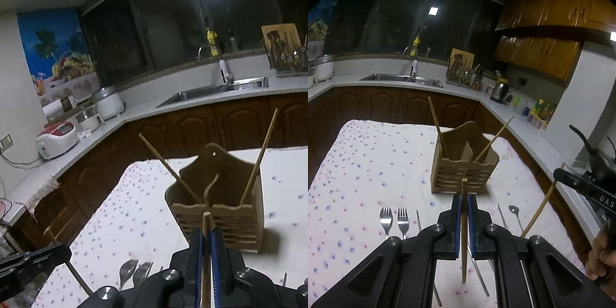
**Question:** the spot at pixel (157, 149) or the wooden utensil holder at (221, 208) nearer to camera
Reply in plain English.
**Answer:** For the spot at pixel (157, 149) versus the wooden utensil holder at (221, 208), closer to the camera is the wooden utensil holder at (221, 208).

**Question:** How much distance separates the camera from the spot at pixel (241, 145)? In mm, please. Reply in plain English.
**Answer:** The camera sees the spot at pixel (241, 145) at a depth of 1296 mm.

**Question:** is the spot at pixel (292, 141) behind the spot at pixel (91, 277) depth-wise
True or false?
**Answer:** True

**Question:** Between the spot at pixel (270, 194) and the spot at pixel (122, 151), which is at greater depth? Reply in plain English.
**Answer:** Of the pair the spot at pixel (270, 194) and the spot at pixel (122, 151), the one farther out is the spot at pixel (122, 151).

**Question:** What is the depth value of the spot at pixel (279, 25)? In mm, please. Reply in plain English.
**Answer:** The z-distance from the camera to the spot at pixel (279, 25) is 1115 mm.

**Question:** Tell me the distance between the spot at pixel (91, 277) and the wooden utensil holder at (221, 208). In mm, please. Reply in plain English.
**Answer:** A straight line from the spot at pixel (91, 277) to the wooden utensil holder at (221, 208) would be 340 mm long.

